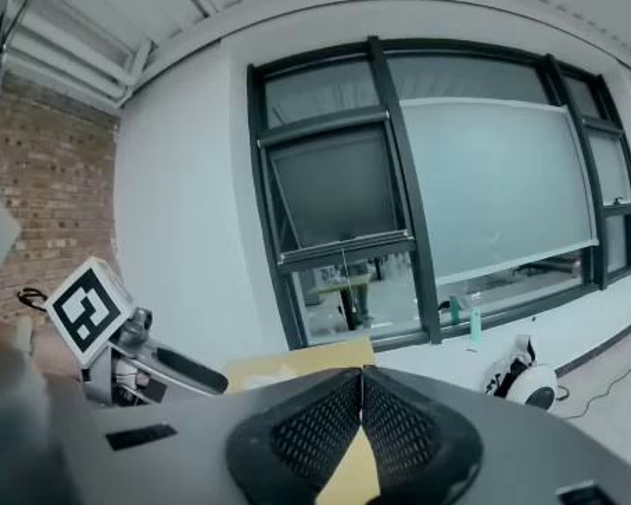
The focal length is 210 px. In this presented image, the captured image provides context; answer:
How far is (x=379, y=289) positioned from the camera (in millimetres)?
1431

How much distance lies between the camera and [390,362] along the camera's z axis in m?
1.109

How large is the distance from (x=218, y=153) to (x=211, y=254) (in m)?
0.546

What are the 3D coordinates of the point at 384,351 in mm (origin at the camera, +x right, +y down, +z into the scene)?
(436, 656, 1239)

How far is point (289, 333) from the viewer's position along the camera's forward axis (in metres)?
1.340

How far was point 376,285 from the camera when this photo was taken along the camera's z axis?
143.4 cm

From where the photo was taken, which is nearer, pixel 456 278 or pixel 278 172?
pixel 456 278

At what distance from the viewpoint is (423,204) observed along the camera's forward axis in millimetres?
1191

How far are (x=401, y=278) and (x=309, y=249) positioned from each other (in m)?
0.671

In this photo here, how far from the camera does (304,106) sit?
144.1cm

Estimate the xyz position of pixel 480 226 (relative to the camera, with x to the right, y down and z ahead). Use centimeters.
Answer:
(105.8, -18.3, 109.7)

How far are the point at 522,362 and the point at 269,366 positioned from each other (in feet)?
4.028

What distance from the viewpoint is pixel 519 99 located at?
3.204ft

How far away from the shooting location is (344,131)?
1.301m

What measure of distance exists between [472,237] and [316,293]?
1162mm

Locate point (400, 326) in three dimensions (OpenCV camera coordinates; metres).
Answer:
(0.598, 0.542, 1.376)

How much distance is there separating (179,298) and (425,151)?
70.39 inches

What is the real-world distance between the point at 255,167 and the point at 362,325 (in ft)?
4.324

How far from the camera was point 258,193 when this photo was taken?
1.318m

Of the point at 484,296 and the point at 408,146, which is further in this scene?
the point at 484,296
